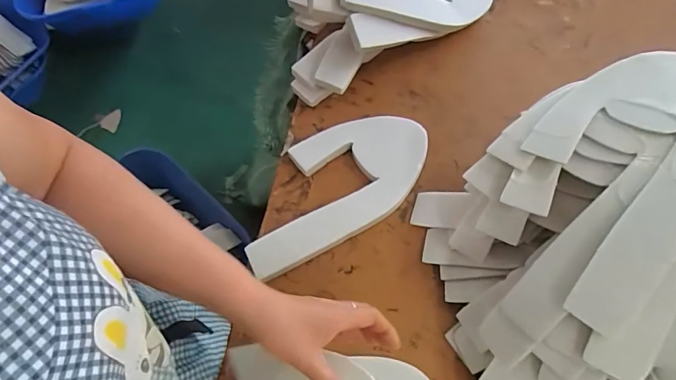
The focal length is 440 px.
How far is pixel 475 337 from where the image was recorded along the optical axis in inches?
21.44

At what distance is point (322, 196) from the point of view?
681 mm

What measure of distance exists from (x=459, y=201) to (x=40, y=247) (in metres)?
0.530

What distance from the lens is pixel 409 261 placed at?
0.631 meters

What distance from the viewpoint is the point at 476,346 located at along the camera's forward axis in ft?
1.780

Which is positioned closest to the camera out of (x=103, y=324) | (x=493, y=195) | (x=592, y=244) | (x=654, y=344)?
(x=103, y=324)

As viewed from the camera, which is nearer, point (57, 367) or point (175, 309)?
point (57, 367)

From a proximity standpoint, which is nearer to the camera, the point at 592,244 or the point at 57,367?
the point at 57,367

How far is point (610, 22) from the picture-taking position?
2.648ft

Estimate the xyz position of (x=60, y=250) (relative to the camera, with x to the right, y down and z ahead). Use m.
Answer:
(-0.141, 0.031, 0.224)

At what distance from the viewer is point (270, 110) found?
2.747ft

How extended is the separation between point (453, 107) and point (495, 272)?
0.292 meters

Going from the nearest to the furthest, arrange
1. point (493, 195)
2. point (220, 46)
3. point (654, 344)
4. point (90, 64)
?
point (654, 344), point (493, 195), point (90, 64), point (220, 46)

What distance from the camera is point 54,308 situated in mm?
208

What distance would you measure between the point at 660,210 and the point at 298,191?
457 mm

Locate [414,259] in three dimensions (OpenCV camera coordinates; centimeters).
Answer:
(10.9, 9.9, 63.1)

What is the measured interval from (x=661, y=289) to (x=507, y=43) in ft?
1.735

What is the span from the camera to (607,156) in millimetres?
494

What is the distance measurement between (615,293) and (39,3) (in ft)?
5.746

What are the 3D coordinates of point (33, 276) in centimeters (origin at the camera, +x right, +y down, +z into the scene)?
(-14.3, 4.1, 20.8)

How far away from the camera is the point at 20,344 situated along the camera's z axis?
190 millimetres

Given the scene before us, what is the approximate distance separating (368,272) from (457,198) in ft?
0.549
